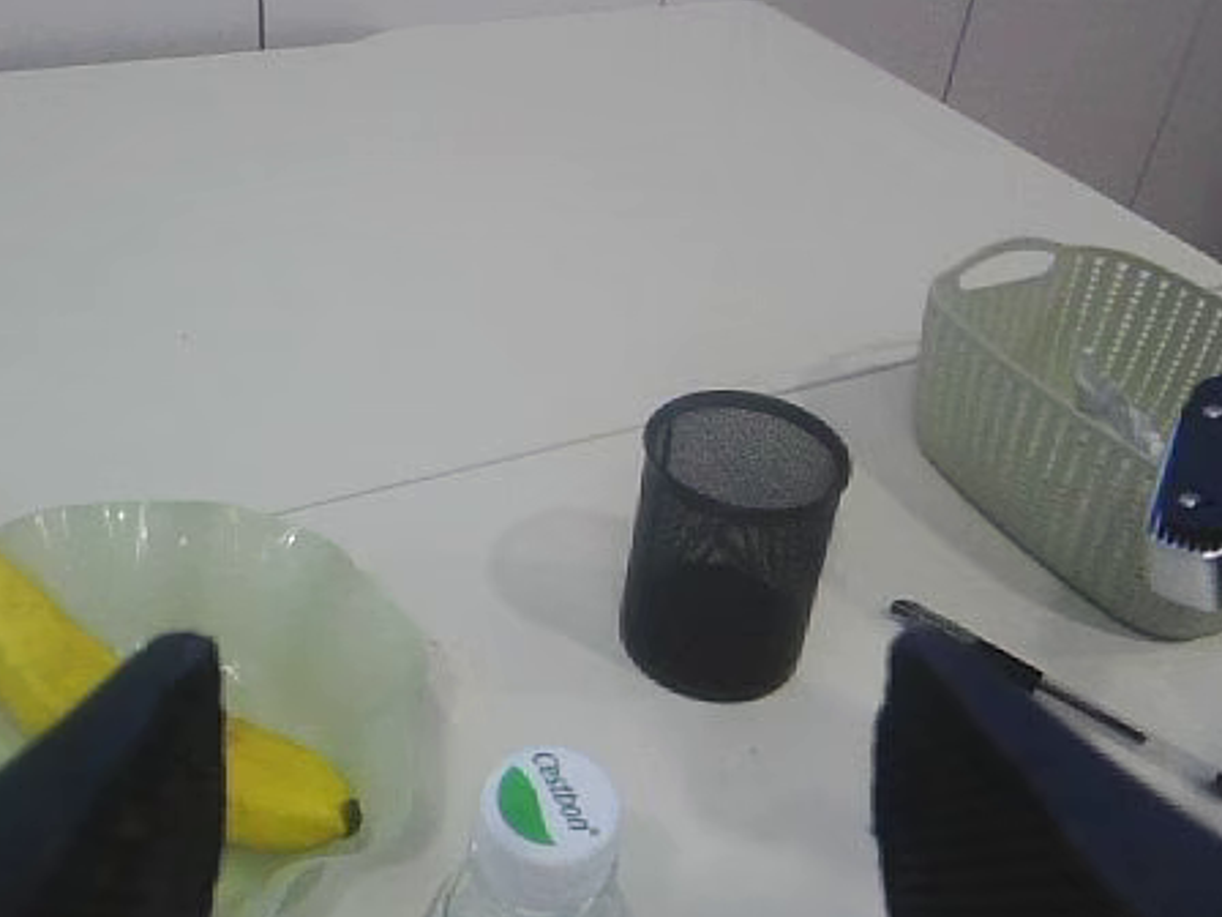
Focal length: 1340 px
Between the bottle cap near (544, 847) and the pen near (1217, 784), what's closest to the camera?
bottle cap
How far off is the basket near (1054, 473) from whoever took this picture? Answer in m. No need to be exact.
0.62
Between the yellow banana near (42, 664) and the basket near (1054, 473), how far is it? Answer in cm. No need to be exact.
44
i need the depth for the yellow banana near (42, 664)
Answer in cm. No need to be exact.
50
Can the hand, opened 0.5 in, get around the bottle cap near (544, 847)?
No.
